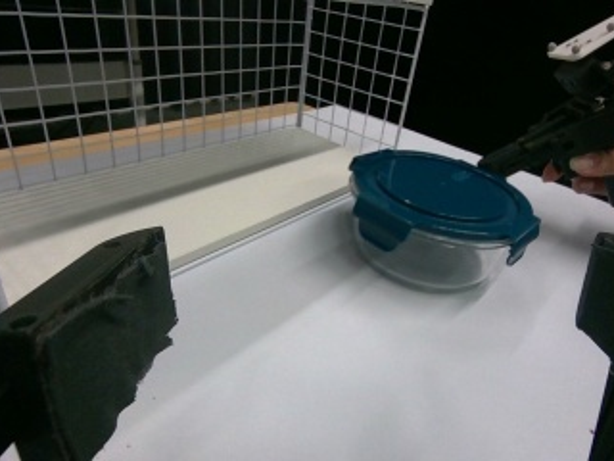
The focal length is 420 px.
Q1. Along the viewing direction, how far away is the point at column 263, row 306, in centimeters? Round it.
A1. About 29 cm from the camera.

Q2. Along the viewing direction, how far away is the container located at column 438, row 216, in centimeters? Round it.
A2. About 29 cm from the camera.

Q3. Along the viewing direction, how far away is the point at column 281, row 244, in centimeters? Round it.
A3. About 36 cm from the camera.

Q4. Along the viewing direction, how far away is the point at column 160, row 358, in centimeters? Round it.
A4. About 25 cm from the camera.

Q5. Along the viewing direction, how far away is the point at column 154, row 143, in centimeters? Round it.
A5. About 48 cm from the camera.

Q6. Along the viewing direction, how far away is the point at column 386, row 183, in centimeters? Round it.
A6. About 33 cm from the camera.

